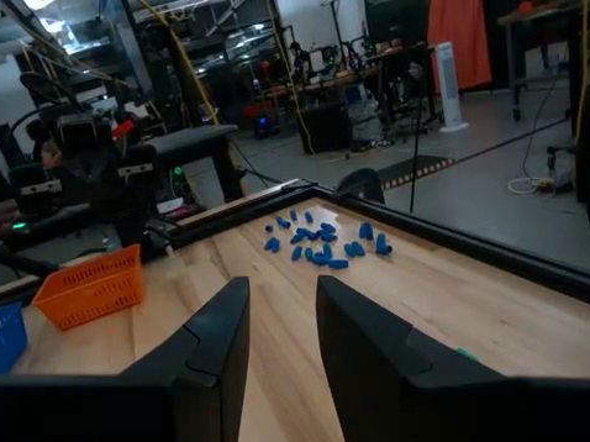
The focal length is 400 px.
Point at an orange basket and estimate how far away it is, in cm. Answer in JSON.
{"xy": [88, 290], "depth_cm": 55.1}
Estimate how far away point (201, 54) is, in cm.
528.8
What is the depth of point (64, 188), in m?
0.526
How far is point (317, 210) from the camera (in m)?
0.732
